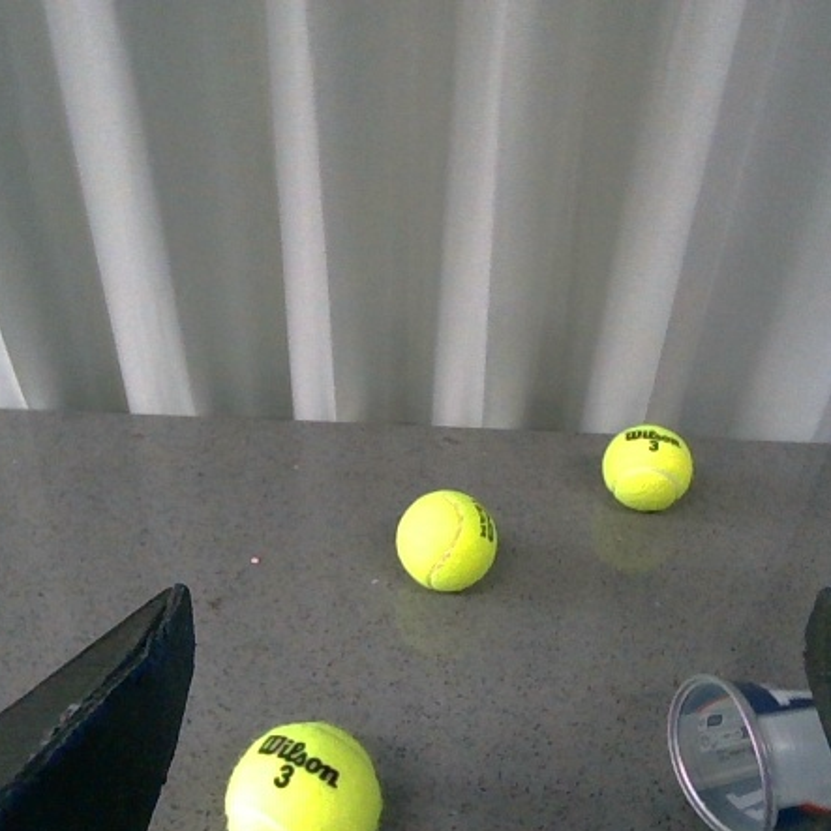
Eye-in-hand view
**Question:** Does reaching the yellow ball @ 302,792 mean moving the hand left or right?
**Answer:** left

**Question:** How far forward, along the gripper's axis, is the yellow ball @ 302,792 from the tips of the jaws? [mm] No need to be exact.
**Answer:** 123

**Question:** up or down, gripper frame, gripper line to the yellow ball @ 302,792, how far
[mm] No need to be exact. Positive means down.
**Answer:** +206

